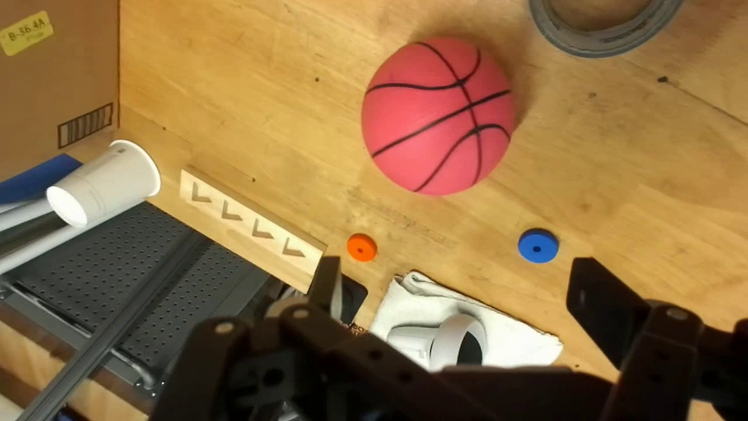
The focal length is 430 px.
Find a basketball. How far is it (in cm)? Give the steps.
Location: (438, 117)
Opposite edges: (374, 74), (501, 158)
Apparent size = √((501 - 374)² + (158 - 74)²) = 152 px
Physical size ≈ 11.2 cm
Depth = focal length × physical size / apparent size = 430 × 11.2 / 152 = 31.7 cm
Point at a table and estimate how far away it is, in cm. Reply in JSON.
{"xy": [631, 187], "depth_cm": 37.4}
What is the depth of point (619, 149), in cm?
36.1
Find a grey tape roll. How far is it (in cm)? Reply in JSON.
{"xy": [590, 45], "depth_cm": 28.6}
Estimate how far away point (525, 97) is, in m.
0.367
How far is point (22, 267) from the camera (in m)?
0.985
